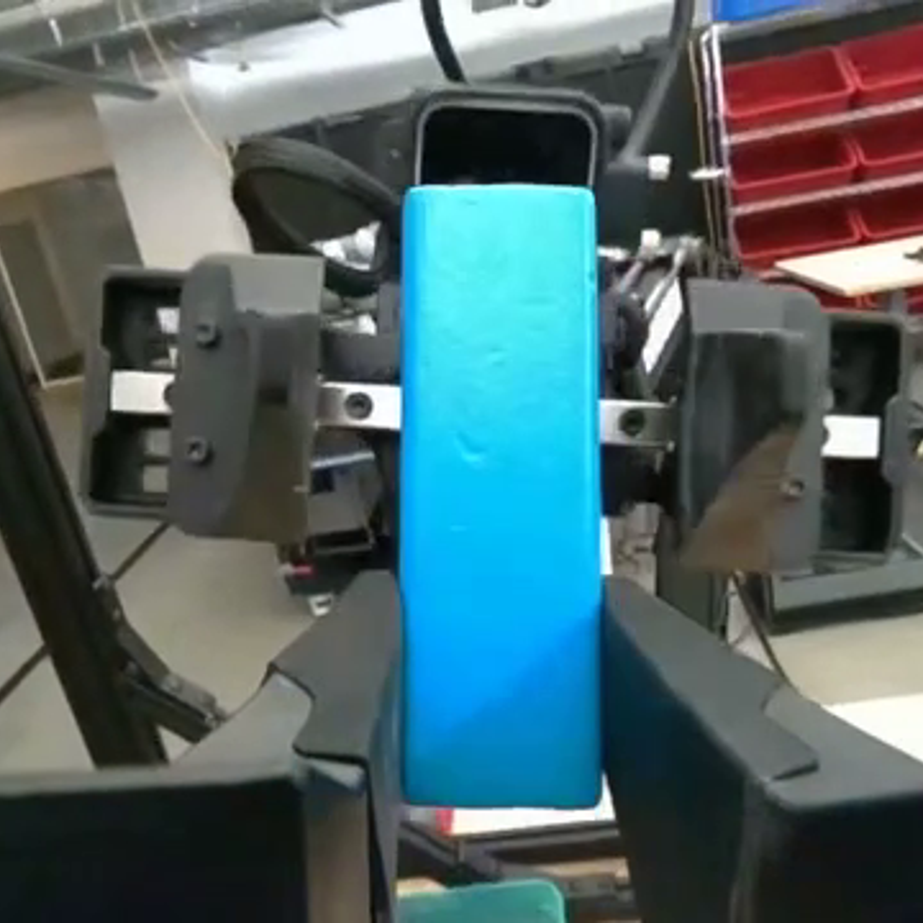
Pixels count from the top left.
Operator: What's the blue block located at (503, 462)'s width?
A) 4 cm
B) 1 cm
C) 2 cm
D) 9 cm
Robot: C) 2 cm
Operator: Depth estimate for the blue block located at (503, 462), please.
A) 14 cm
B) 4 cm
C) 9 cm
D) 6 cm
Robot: C) 9 cm
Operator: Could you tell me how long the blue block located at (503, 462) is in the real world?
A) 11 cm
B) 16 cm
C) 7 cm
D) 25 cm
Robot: C) 7 cm
